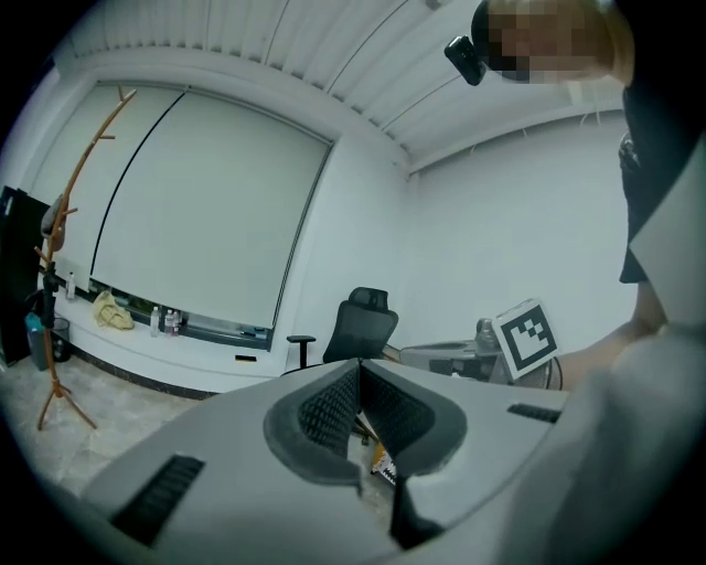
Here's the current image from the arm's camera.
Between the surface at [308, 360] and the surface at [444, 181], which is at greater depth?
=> The surface at [444, 181].
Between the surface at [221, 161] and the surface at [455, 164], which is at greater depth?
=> The surface at [455, 164].
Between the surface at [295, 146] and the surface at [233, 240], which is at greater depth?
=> The surface at [295, 146].
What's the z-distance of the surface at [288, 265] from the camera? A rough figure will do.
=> 1.3 m.
